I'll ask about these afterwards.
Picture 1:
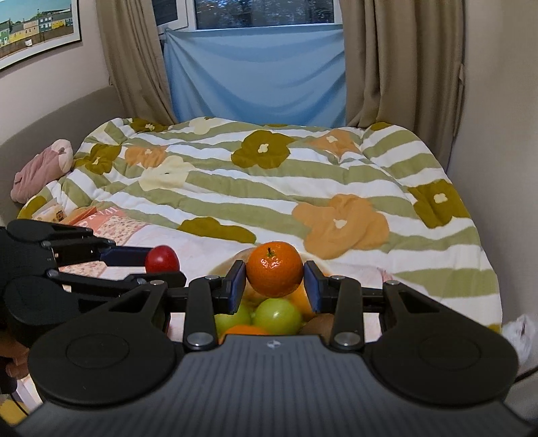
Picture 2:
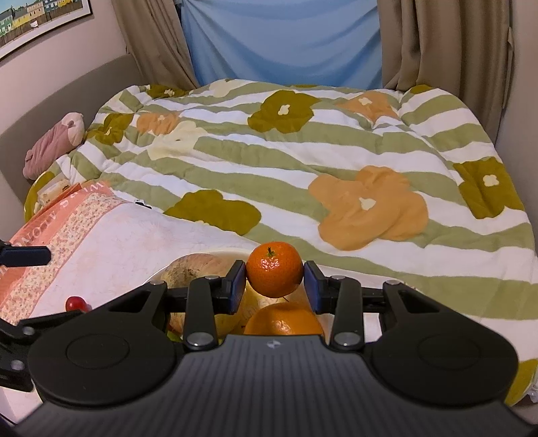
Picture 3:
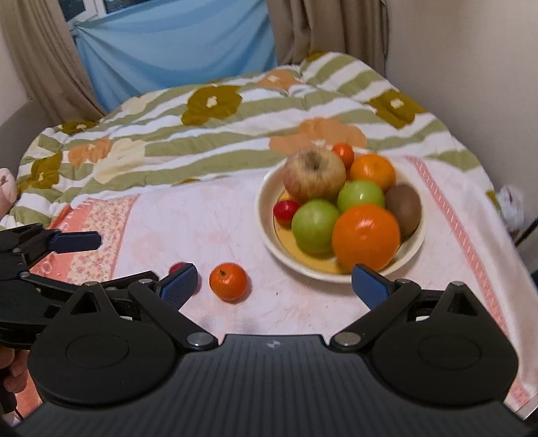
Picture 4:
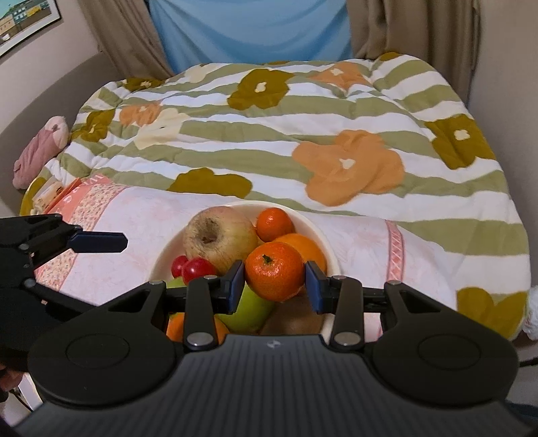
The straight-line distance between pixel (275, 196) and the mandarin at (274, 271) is four hundred thirty-six millimetres.
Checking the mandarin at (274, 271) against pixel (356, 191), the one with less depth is the mandarin at (274, 271).
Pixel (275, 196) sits five hundred sixty-three millimetres from the camera.
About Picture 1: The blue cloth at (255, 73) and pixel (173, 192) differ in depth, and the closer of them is pixel (173, 192).
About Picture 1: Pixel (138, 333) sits fifty-three millimetres from the camera.
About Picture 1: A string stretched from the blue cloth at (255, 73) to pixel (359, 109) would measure six hundred forty-five millimetres.
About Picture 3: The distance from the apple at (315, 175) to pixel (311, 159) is twenty-two millimetres.
